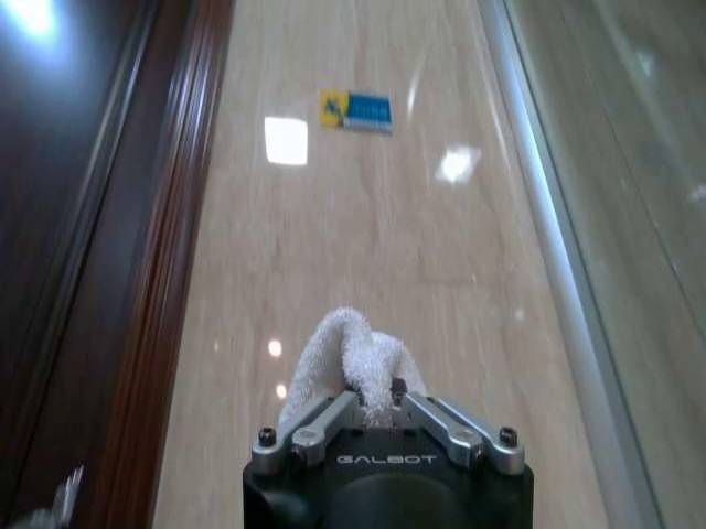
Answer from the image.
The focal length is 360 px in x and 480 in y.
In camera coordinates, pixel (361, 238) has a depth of 503 mm.
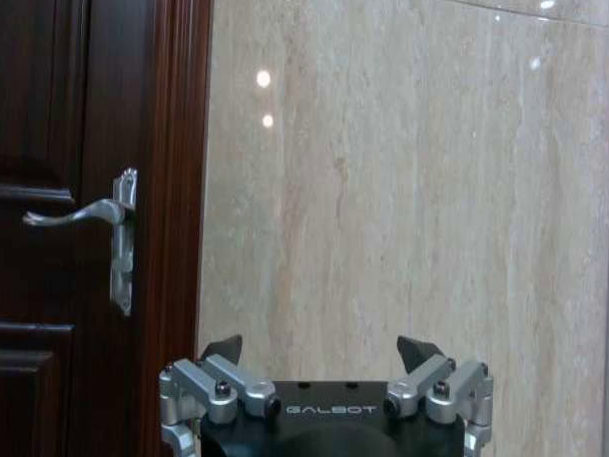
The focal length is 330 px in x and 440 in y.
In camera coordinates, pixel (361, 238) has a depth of 377 mm.
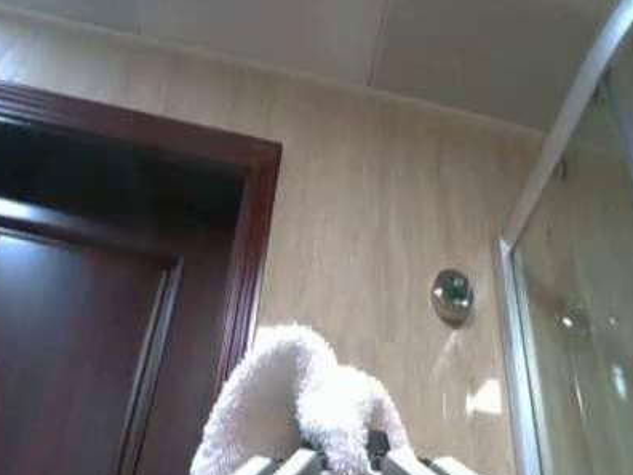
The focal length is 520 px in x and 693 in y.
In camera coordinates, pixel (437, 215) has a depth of 1204 mm.
